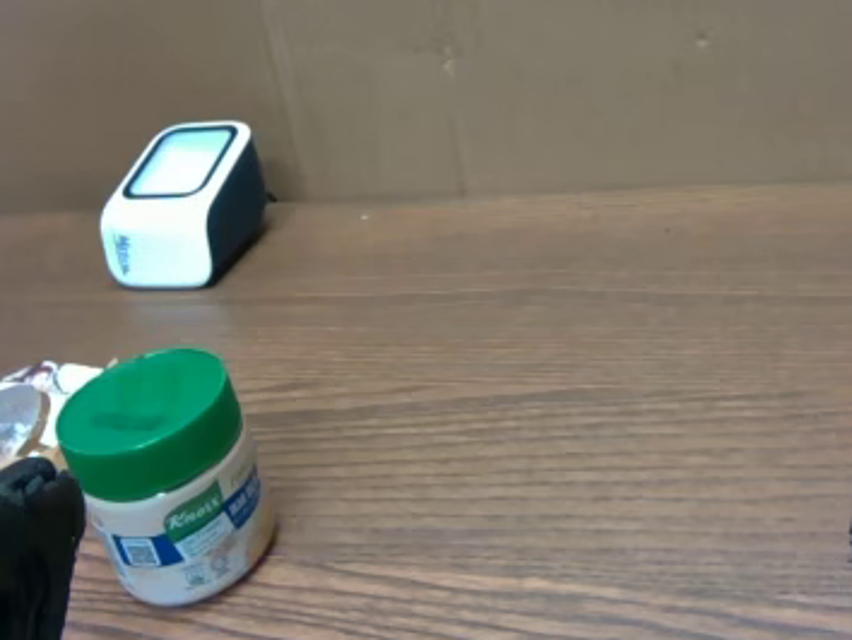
Prompt: left or right of the gripper, the green-lidded jar?
Response: Hmm, left.

